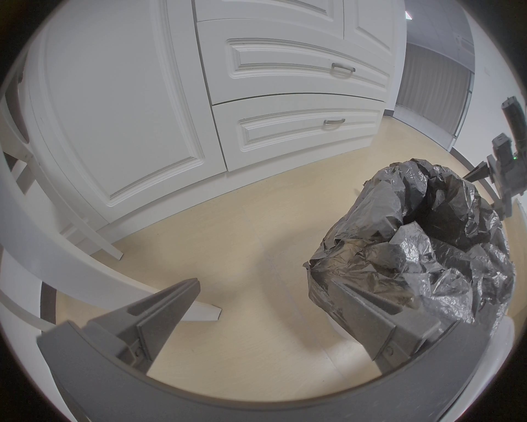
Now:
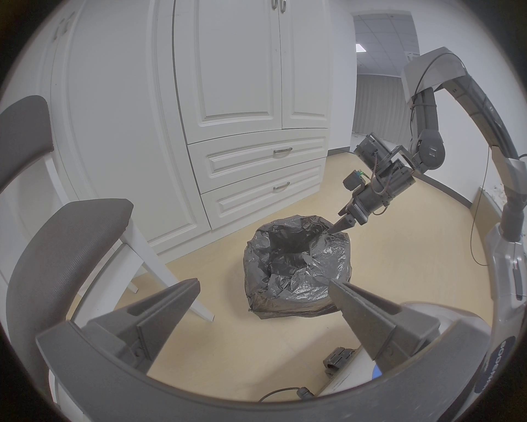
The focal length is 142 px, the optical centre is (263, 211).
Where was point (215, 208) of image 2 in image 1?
[235, 135]
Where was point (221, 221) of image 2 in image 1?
[244, 159]
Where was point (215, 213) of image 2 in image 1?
[235, 143]
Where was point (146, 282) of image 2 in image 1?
[133, 245]
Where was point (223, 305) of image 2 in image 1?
[236, 295]
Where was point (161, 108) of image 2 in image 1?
out of view
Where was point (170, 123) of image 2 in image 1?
out of view
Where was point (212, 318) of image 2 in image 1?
[216, 318]
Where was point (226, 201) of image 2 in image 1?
[255, 126]
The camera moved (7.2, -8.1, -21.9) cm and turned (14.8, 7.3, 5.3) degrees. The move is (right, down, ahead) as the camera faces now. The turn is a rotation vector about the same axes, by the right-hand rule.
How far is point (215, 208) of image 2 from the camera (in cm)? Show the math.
Same point in image 1: (235, 135)
Lens distortion: too large to triangulate
Depth ≈ 57.0 cm
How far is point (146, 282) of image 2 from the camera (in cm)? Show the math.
Same point in image 1: (133, 245)
Lens distortion: too large to triangulate
Depth ≈ 46.8 cm
